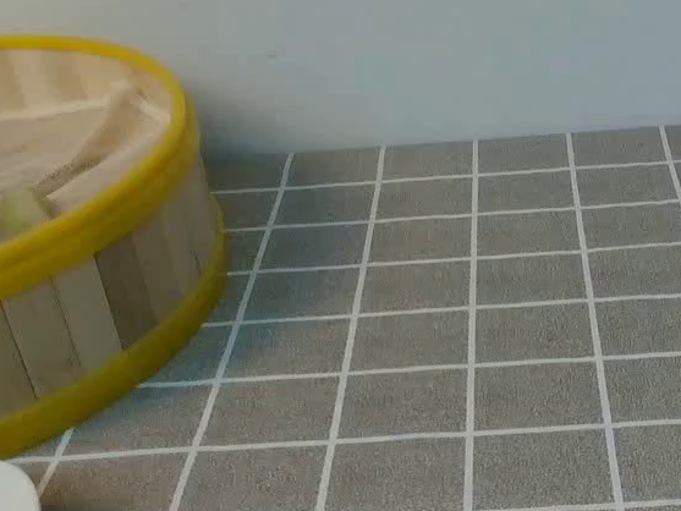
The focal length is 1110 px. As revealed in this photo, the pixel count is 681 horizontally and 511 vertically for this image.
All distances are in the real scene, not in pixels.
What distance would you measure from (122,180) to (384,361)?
11.3 centimetres

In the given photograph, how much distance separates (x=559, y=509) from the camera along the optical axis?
1.099ft

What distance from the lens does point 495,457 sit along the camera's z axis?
1.183 feet

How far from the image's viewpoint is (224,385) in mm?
418

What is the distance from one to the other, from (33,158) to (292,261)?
125 millimetres

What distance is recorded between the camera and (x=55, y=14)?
55.0 centimetres

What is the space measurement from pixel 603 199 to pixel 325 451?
19.4 centimetres

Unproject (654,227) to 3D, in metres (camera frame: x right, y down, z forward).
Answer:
(0.135, -0.012, 0.467)

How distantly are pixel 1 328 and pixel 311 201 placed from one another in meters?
0.185

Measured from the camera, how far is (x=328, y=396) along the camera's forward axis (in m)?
0.403

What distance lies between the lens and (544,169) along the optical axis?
0.525 meters

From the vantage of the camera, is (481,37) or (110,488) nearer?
(110,488)

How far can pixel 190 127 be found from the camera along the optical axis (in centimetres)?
44.3

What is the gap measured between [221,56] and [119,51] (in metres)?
0.056

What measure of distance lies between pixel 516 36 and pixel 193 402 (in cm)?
24.3

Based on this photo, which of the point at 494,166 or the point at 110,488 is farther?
the point at 494,166

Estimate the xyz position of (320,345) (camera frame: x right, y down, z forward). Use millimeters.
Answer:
(-8, 35, 431)

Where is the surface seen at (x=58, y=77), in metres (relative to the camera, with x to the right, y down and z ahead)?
(-0.129, -0.082, 0.541)

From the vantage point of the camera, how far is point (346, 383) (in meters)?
0.407

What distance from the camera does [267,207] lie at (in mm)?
532

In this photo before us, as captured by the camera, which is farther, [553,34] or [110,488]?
[553,34]
